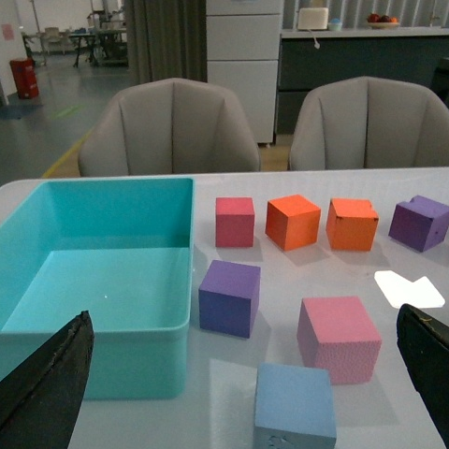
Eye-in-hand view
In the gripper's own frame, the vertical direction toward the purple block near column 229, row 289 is down.
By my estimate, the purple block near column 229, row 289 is 40.4 centimetres from the camera.
